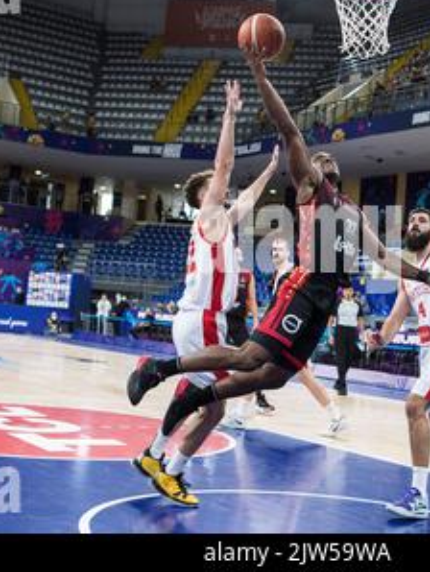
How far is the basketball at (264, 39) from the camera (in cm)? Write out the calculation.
Endpoints: (237, 36), (286, 36)
True size ≈ 28.2 cm
Size in the image = 286 - 237 = 49 px
Focal length ≈ 830 px
Distance from the camera = focal length × true size / size in the image = 830 × 28.2 / 49 = 477.7 cm
